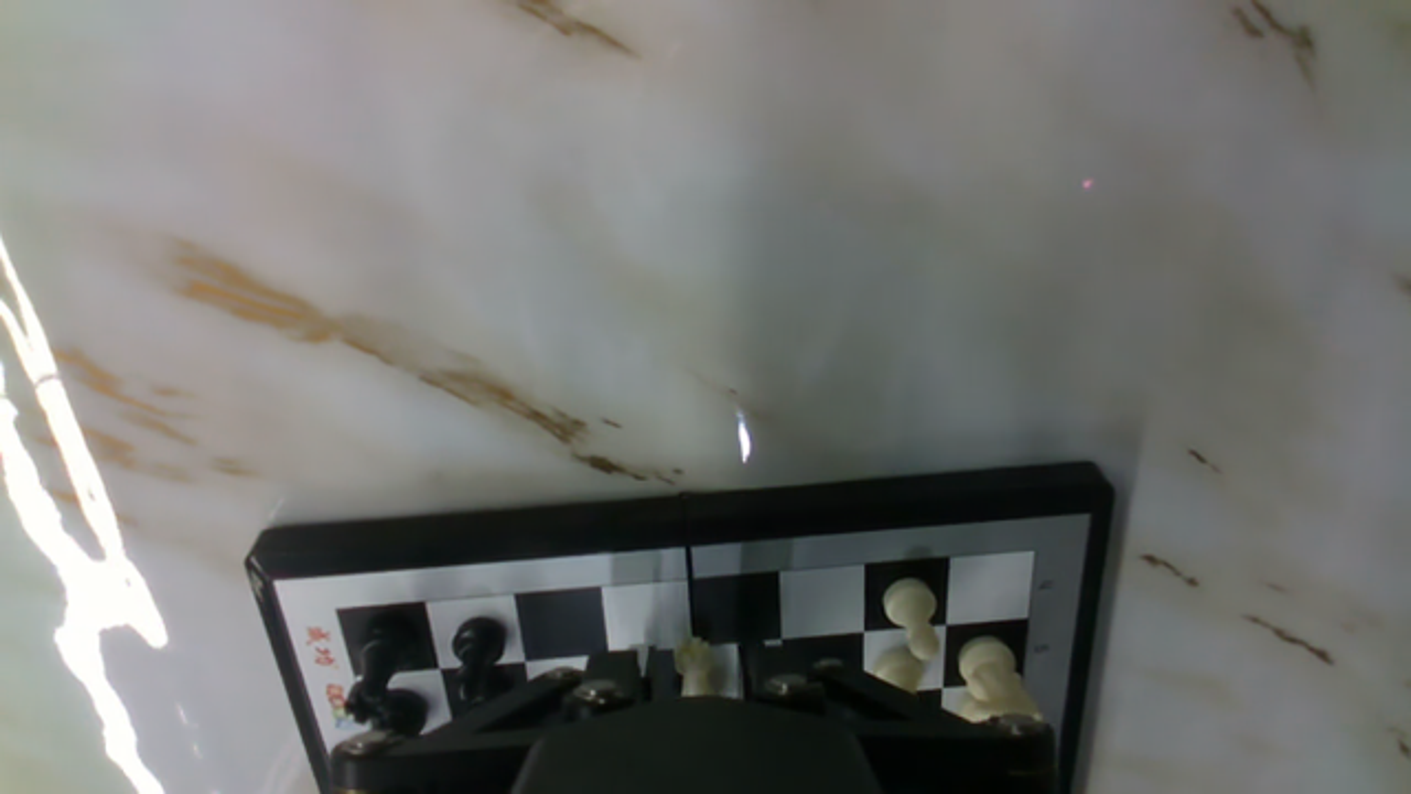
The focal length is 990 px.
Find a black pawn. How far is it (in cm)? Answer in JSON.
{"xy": [477, 642], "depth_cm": 24.9}
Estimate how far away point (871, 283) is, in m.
0.234
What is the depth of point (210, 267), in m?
0.223
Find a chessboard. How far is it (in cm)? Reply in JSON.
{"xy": [746, 570], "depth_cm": 25.1}
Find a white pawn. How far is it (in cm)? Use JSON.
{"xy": [909, 598], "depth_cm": 25.3}
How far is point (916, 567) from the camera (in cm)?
25.4
